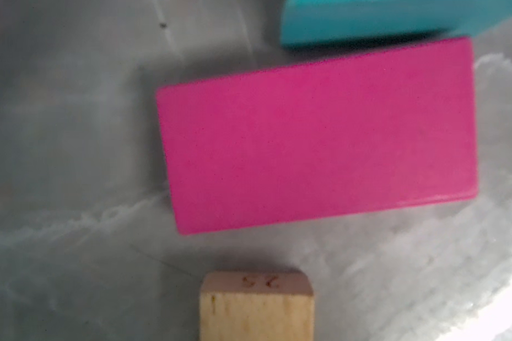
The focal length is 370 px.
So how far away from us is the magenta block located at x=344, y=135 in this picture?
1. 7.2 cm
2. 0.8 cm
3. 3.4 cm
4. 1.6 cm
1.
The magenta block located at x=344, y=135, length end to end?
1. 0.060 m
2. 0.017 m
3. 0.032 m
1.
